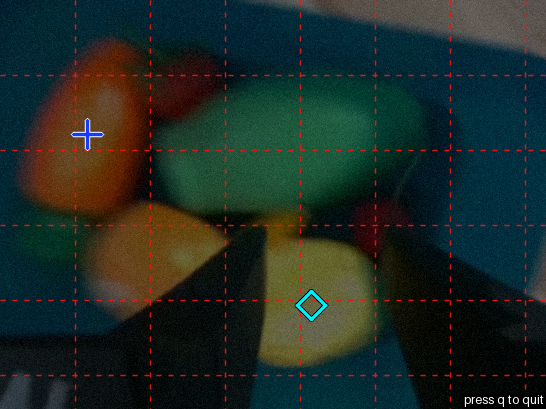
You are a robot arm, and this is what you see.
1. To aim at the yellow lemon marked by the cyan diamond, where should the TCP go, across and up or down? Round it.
left by 0 cm / down by 4 cm
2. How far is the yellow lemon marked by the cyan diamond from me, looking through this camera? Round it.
~14 cm
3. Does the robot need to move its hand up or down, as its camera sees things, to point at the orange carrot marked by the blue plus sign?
up
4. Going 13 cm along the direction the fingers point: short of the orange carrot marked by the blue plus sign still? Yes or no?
no
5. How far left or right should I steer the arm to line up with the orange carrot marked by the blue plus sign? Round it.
left by 9 cm
